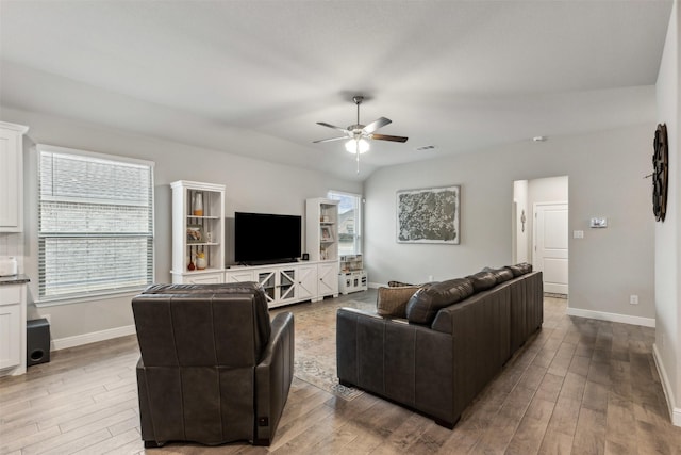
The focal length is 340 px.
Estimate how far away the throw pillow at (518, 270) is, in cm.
391.8
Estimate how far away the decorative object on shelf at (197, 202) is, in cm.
471.5
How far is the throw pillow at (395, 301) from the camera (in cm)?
256.4
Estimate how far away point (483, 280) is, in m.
2.867
